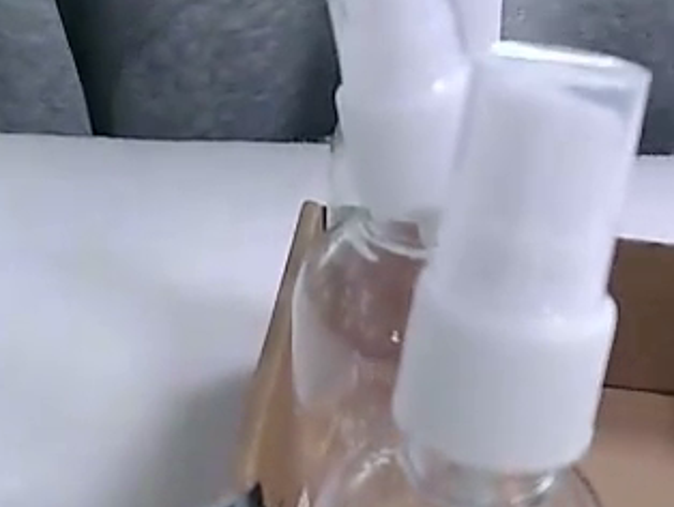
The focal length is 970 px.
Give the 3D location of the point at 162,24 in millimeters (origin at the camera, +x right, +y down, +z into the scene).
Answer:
(-61, -79, 346)

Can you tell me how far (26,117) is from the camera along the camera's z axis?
1.180 feet

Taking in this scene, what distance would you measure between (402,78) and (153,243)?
0.602 feet

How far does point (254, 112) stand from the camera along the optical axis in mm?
360

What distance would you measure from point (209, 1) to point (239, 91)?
0.033 metres

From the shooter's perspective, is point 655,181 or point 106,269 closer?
point 106,269

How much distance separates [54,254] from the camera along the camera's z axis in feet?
1.010

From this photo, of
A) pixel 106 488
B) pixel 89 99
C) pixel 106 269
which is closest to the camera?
pixel 106 488

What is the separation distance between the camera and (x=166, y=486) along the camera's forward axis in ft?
0.780

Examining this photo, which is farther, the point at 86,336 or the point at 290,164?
the point at 290,164

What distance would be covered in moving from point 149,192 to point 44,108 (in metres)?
0.056

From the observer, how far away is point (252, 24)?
340 millimetres

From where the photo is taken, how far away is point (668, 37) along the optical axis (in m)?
0.351

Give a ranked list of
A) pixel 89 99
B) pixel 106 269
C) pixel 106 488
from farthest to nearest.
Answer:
pixel 89 99, pixel 106 269, pixel 106 488

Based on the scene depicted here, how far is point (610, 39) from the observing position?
0.350 m

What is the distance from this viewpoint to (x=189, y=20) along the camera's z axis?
1.124 ft

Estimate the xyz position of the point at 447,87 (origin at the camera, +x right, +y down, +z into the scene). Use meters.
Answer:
(0.017, -0.025, 0.150)

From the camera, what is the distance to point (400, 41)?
14.7 cm

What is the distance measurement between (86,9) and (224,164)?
71mm

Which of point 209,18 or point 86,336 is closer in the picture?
point 86,336

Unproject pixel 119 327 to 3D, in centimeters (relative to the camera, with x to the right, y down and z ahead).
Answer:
(-6.4, 2.2, 28.3)

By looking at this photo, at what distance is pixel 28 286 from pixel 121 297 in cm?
2.8

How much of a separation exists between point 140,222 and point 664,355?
17.2cm
